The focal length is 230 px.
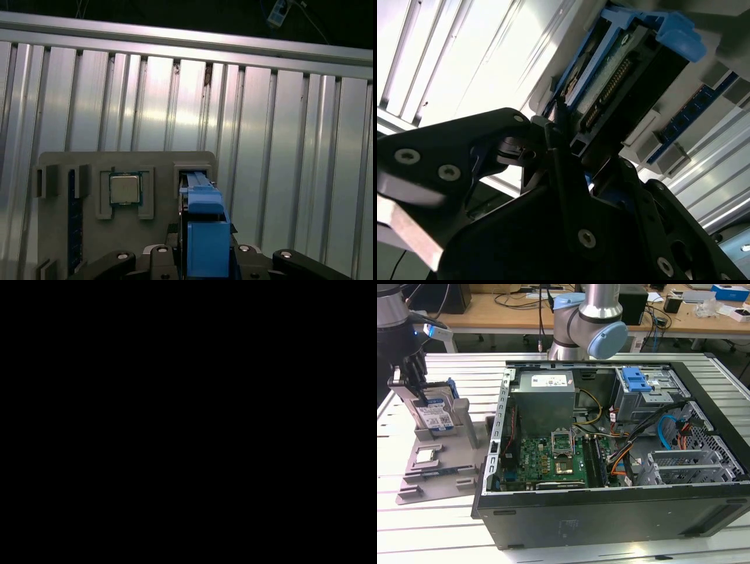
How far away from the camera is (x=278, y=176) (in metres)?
0.280

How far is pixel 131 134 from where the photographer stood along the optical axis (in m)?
0.280

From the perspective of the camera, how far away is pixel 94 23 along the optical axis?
283 millimetres

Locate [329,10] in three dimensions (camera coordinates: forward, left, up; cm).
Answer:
(114.2, -72.2, 66.1)

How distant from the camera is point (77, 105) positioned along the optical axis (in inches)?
11.09

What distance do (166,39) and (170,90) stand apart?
2.52 inches

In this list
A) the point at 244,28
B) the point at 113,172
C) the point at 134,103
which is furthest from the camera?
the point at 244,28

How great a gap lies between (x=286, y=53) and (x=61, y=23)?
28.1cm

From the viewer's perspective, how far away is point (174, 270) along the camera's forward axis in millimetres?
93

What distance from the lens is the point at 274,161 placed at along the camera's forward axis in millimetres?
281

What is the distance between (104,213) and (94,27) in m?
0.224

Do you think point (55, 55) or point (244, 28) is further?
point (244, 28)

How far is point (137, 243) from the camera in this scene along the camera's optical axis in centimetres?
26.7

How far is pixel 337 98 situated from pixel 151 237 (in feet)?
0.925

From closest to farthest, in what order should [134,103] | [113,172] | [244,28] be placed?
[113,172]
[134,103]
[244,28]

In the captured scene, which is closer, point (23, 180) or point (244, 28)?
point (23, 180)

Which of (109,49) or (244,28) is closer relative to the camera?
(109,49)

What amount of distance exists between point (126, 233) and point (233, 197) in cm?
13.2

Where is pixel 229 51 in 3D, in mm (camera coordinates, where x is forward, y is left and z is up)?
(291, -57, 115)

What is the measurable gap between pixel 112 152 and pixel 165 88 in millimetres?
100

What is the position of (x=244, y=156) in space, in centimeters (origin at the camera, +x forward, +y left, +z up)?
(28.0, -7.1, -1.8)

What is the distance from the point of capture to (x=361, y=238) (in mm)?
277

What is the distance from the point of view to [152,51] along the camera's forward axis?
28.3 cm
